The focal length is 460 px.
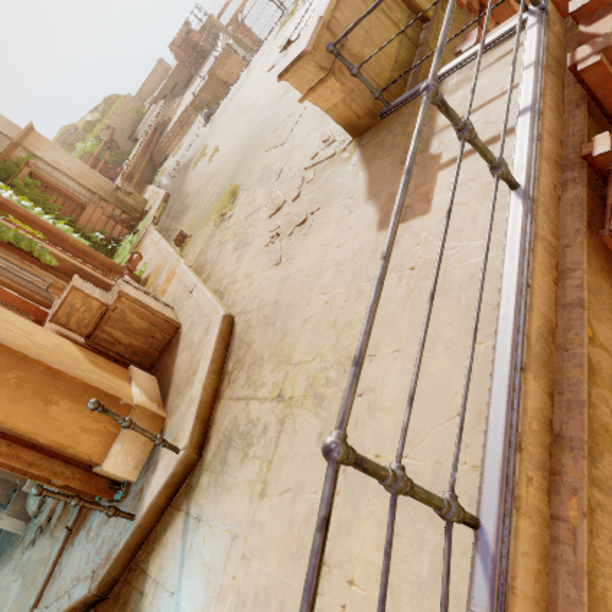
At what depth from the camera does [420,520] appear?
2.52 m

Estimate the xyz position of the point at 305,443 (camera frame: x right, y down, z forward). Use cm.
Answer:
(-3, 100, 347)

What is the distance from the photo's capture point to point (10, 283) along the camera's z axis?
6722mm

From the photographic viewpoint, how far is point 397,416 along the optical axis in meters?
2.97

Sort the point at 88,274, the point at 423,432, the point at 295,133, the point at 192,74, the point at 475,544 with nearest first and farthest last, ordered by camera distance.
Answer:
1. the point at 475,544
2. the point at 423,432
3. the point at 295,133
4. the point at 88,274
5. the point at 192,74

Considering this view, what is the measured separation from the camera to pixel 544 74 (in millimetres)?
3535

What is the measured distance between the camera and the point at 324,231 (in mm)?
4919

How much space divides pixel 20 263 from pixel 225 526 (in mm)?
7274

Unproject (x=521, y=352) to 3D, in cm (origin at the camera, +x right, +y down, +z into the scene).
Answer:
(110, 23, 255)

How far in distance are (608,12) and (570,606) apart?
3.93m

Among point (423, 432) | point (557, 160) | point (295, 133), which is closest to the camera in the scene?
point (423, 432)

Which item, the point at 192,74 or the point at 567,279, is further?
the point at 192,74

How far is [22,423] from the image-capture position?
4.38m

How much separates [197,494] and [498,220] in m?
3.37

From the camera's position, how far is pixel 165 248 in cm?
967

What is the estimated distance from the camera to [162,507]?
447 centimetres

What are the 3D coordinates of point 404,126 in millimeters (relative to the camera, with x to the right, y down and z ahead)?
(990, -1853, 4740)

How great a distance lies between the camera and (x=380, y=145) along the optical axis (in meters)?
4.94

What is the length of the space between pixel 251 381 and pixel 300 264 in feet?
4.39

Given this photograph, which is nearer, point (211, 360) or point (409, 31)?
point (211, 360)

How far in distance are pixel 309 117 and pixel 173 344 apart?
13.6 ft

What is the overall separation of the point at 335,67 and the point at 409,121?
981 mm

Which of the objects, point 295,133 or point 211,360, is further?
point 295,133
